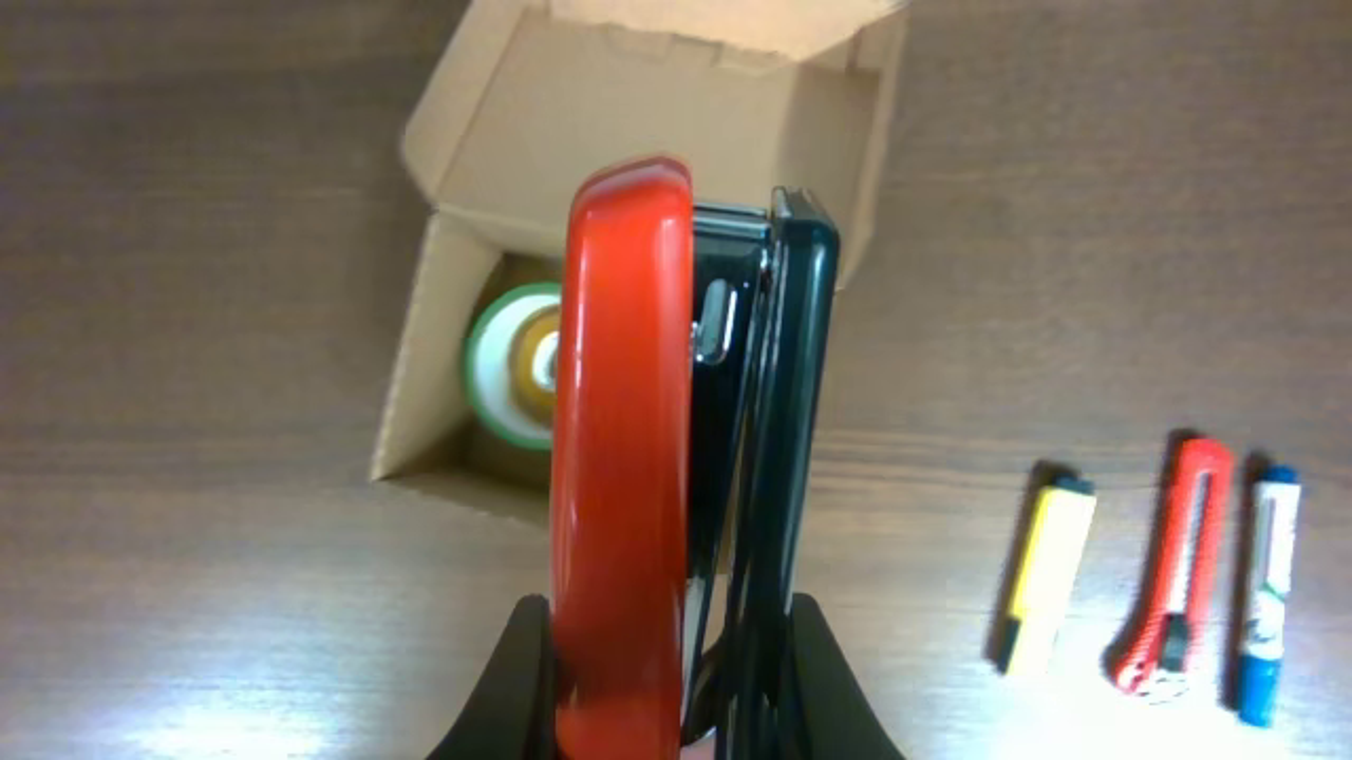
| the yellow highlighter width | 2.9 centimeters |
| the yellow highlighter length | 11.5 centimeters |
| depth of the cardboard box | 34.5 centimeters |
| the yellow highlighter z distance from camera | 37.2 centimeters |
